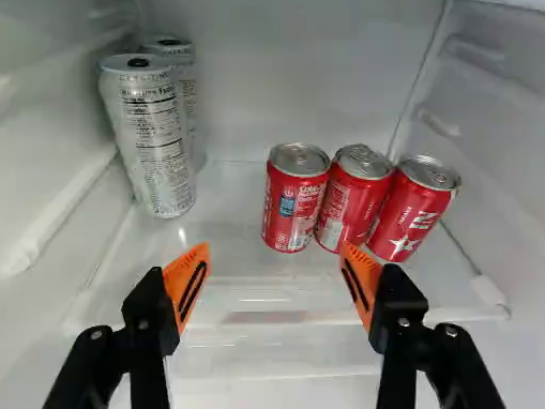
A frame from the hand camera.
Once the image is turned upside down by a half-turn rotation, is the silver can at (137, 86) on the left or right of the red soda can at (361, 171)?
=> right
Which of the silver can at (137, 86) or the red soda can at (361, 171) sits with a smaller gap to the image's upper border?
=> the silver can
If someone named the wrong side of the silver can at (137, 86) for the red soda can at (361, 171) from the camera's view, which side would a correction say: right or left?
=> right
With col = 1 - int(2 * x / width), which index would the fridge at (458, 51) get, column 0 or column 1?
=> column 0
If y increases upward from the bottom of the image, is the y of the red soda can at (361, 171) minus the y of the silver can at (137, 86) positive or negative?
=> negative
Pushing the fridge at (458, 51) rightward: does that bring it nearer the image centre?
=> no
